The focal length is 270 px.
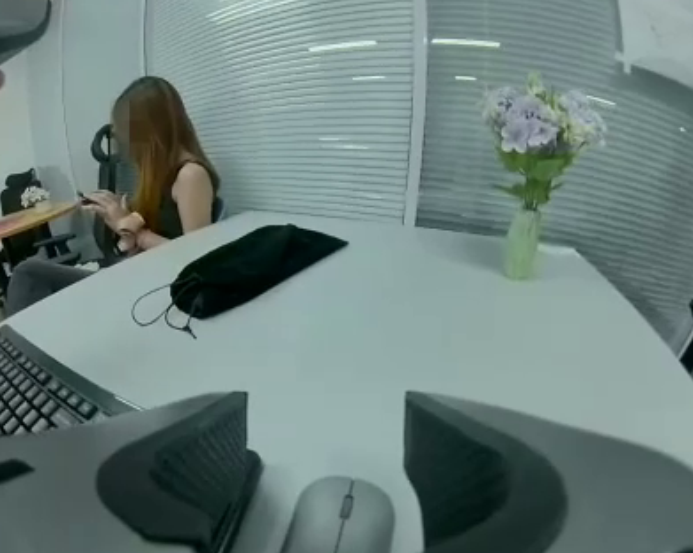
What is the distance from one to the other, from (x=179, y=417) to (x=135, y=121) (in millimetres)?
838

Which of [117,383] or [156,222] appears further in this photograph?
[156,222]

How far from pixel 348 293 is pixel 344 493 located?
274 mm

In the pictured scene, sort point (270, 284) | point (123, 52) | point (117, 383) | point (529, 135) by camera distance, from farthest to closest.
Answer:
point (123, 52), point (270, 284), point (529, 135), point (117, 383)

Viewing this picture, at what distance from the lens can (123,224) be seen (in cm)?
54.1

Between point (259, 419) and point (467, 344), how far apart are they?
0.230m

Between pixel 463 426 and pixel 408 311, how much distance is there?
0.288 m

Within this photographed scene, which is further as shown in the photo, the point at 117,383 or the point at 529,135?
the point at 529,135

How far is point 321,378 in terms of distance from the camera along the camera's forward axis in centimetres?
24.5

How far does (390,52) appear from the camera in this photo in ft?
1.757

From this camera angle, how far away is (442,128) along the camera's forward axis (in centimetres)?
59.3

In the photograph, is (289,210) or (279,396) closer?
(279,396)

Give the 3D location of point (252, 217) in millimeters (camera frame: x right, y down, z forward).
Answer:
(-290, -184, 779)

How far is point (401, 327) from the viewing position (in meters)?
0.320

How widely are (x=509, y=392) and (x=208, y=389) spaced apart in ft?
0.928

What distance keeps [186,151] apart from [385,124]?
575mm

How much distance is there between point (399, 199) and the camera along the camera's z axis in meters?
0.704

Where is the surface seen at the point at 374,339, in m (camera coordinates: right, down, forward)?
(0.032, 0.071, 0.299)

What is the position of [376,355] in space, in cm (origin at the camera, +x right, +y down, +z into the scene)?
(3.2, 8.3, 27.6)

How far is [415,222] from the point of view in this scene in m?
0.711

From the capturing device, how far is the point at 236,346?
0.906 ft

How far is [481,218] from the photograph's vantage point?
0.662m

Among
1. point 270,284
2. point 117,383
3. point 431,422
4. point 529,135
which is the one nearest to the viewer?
point 431,422
